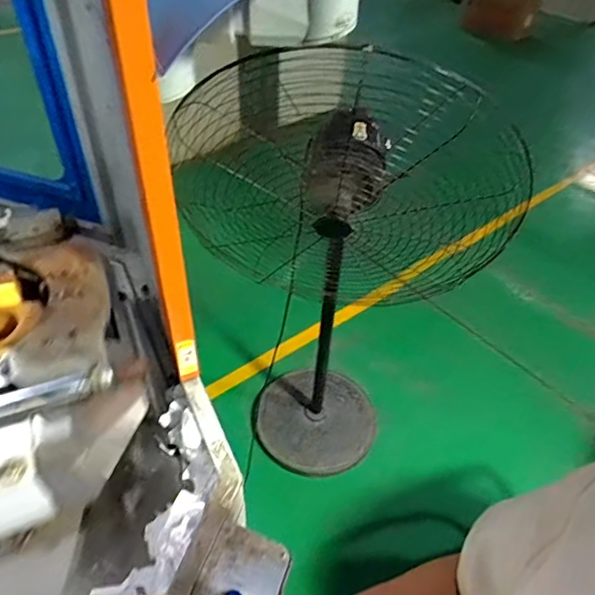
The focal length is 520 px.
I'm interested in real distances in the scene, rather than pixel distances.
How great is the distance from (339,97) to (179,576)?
687 millimetres

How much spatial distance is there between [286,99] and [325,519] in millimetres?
1223

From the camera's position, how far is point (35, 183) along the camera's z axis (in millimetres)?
1186

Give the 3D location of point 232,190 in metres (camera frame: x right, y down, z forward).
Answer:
(-0.118, -0.195, 0.942)

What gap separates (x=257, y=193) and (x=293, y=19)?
0.364 meters

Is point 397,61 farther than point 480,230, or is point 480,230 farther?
point 480,230

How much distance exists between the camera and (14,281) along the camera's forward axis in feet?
2.719

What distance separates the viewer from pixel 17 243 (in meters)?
0.814

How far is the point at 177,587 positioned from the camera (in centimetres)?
65.7

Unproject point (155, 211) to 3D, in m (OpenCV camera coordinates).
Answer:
(-0.180, -0.109, 0.654)

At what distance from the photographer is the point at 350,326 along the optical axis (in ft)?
6.334

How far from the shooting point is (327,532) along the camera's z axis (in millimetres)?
1526

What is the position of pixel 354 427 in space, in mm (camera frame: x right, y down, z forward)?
(197, 450, 1796)

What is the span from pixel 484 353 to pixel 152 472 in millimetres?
1534

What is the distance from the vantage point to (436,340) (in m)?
1.983

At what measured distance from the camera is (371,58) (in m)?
0.654

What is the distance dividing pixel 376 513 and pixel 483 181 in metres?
1.130

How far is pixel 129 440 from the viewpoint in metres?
0.873

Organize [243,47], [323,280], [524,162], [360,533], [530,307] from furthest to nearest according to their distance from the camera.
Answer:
[530,307]
[360,533]
[323,280]
[524,162]
[243,47]

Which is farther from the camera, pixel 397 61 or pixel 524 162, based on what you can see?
pixel 524 162

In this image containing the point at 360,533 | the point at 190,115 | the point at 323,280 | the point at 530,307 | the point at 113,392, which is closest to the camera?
the point at 113,392

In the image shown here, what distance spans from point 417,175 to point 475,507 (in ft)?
3.936

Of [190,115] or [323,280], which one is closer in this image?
[190,115]
